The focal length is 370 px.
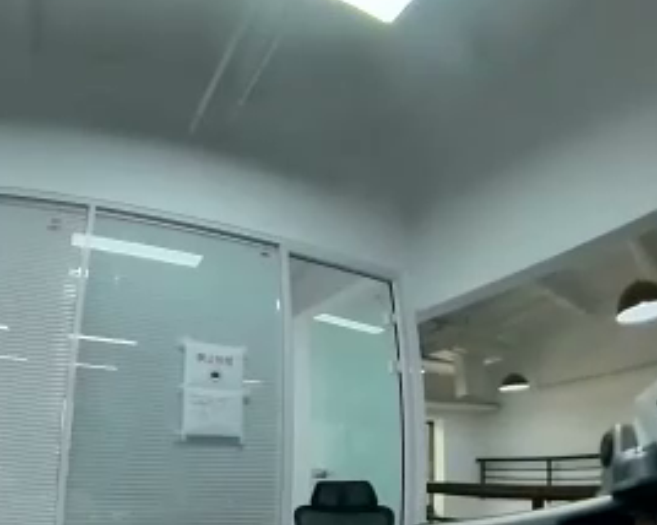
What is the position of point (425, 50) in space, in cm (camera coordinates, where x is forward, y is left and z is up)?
(300.6, -82.9, 163.1)

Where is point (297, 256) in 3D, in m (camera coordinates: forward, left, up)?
(2.455, 0.190, 0.041)

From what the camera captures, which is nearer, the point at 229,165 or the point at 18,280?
the point at 18,280

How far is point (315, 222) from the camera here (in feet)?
8.798

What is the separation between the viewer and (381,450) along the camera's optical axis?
2361mm

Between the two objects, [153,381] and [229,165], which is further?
[229,165]

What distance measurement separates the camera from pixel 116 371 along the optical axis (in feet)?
4.766

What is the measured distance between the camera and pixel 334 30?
2882mm

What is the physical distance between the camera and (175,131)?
231.3cm

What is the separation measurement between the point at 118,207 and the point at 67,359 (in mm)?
892

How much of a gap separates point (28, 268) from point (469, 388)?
352.0cm

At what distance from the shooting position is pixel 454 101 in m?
3.190

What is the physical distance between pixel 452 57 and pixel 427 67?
0.666 ft

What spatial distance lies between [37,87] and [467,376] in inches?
158.72

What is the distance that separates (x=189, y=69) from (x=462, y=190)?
2.160m

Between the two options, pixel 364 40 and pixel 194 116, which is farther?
pixel 364 40

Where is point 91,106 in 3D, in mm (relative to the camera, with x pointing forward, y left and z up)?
(2036, 1386, 1091)

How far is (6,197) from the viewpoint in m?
1.452

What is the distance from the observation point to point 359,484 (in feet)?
6.418

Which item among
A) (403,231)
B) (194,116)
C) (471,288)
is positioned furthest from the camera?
(403,231)

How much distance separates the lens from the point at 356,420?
2.319m

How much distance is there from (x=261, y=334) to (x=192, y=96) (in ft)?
5.786

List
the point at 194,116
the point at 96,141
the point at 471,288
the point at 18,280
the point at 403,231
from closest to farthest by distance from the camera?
the point at 18,280 < the point at 96,141 < the point at 194,116 < the point at 471,288 < the point at 403,231
